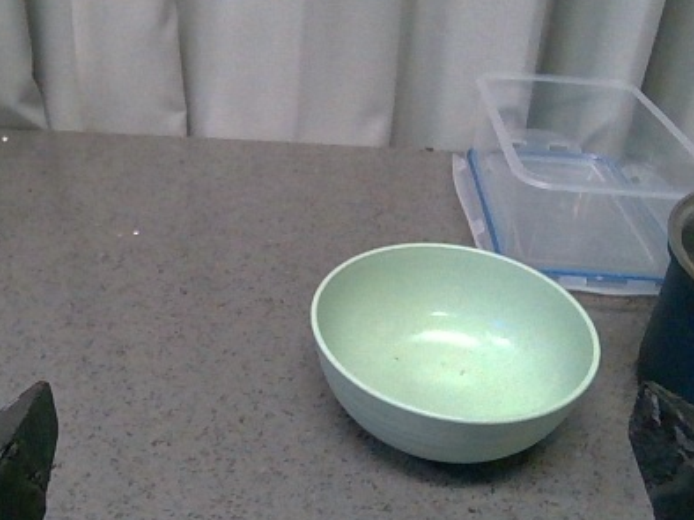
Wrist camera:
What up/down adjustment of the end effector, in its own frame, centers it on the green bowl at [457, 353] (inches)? 7.0 inches down.
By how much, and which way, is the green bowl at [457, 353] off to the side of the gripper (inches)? 3.7 inches right.
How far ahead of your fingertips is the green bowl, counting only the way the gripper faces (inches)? Approximately 9.1 inches.
